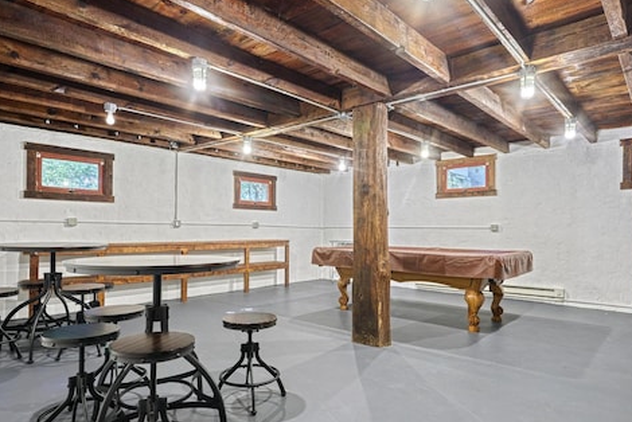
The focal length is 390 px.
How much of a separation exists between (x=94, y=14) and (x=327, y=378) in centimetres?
289

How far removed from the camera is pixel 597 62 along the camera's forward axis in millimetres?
3504

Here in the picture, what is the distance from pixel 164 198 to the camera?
6.43 meters

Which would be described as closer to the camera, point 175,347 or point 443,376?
point 175,347

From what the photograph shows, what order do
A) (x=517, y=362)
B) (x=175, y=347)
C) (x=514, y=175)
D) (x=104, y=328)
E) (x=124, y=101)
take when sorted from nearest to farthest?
(x=175, y=347) → (x=104, y=328) → (x=517, y=362) → (x=124, y=101) → (x=514, y=175)

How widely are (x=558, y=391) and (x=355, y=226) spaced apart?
81.6 inches

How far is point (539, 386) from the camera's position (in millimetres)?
2741

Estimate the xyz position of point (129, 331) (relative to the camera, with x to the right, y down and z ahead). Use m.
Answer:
(-2.09, 1.36, 4.37)

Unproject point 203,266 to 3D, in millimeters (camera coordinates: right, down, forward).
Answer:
(-613, 308, 2133)

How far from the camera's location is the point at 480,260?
3.99 metres

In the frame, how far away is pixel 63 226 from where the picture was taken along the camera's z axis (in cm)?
532

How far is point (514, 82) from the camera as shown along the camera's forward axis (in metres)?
4.01

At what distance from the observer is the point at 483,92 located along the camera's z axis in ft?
13.1

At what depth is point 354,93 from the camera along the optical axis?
4.02m

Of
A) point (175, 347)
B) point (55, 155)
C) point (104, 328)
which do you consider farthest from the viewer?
point (55, 155)

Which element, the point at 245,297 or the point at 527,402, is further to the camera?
the point at 245,297

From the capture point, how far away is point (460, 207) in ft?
22.9

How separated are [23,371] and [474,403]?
337 cm

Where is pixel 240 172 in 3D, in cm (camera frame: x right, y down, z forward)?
(-144, -72, 750)

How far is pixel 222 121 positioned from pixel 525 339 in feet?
14.7

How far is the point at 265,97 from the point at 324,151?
274 cm

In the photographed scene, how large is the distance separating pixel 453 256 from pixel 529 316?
1.66 m

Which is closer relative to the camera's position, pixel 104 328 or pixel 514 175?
pixel 104 328
